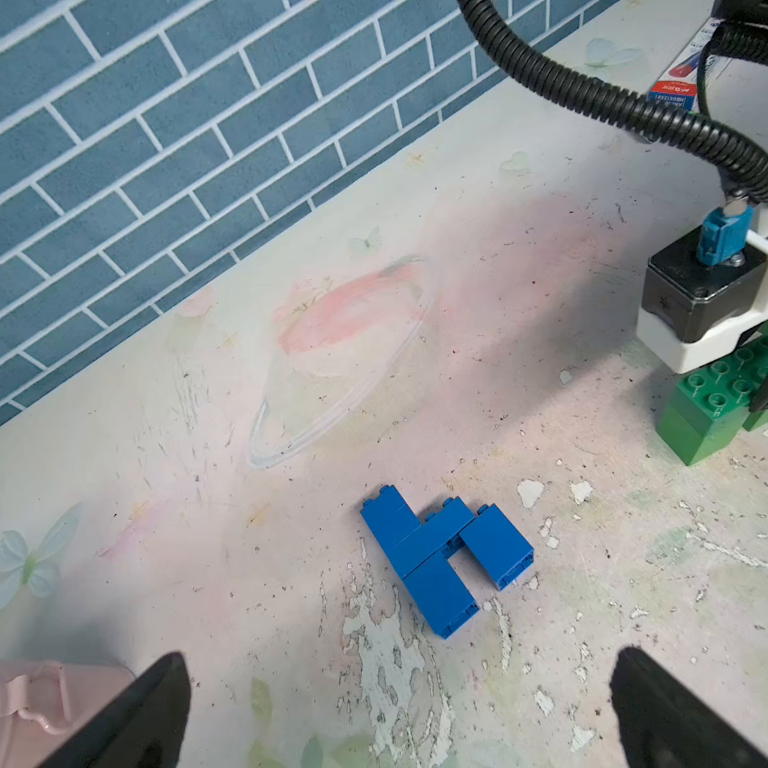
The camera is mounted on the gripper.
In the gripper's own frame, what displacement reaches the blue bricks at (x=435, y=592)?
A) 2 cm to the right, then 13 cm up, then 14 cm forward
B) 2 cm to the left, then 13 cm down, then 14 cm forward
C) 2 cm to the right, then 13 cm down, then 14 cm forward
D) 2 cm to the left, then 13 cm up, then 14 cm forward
C)
